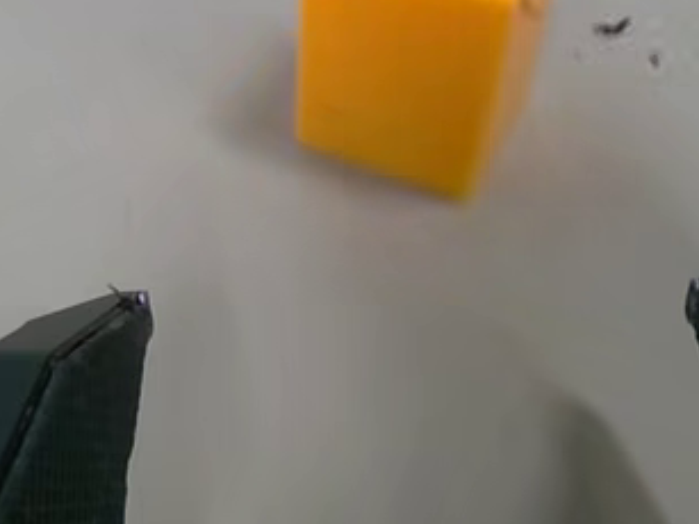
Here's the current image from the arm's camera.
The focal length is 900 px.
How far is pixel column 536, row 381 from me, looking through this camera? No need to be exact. That's 0.12 meters.
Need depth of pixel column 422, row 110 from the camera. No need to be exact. 0.13 meters or so.
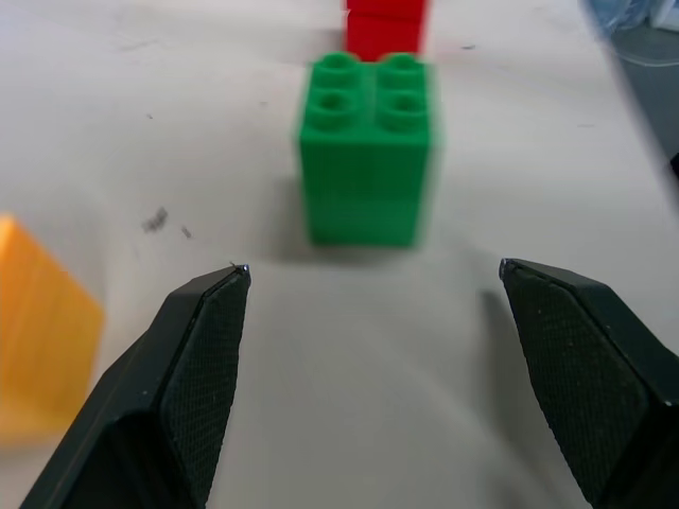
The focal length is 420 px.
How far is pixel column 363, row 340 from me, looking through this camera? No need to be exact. That's 0.10 meters.
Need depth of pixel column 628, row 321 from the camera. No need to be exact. 0.07 meters or so.
